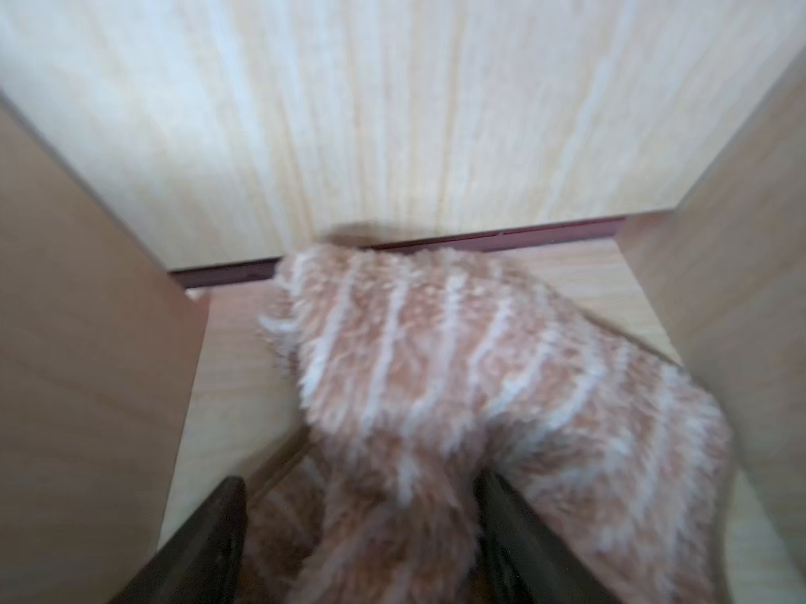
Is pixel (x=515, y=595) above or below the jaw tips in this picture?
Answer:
below
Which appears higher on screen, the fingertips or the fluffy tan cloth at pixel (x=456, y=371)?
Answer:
the fluffy tan cloth at pixel (x=456, y=371)
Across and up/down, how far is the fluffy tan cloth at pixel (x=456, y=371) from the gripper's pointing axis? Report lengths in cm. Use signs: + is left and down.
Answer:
(-2.4, -3.4)
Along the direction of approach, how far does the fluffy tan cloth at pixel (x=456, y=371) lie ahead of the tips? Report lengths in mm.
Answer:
7
